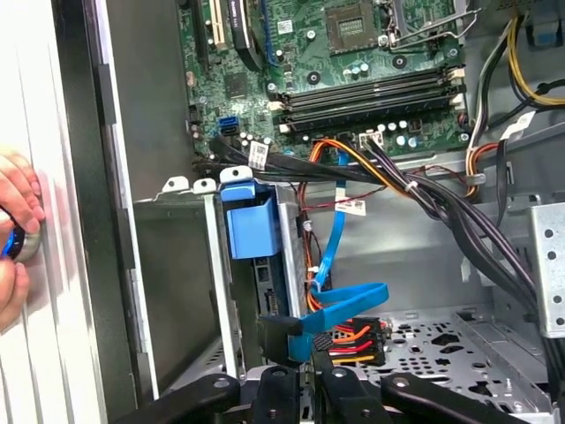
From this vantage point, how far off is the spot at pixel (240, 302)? Around 18.9 centimeters.
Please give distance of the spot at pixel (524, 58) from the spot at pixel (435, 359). Around 25.9 centimeters.
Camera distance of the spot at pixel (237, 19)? Around 25.3 centimeters.
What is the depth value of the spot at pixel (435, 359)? Around 23.9 centimeters.
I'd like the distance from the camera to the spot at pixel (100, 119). Around 17.8 centimeters.
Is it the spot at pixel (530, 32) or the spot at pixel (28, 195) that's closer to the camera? The spot at pixel (530, 32).
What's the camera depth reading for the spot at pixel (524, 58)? Around 29.3 centimeters.
